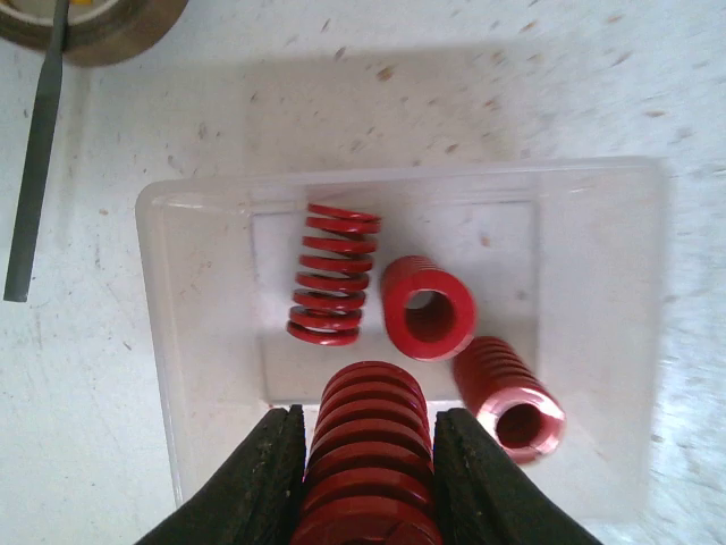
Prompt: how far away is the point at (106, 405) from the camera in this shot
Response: ~8.2 inches

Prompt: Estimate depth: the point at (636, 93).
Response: ~6.9 inches

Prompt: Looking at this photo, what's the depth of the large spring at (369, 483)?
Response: ~3.1 inches

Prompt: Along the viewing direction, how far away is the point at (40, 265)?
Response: ~7.7 inches

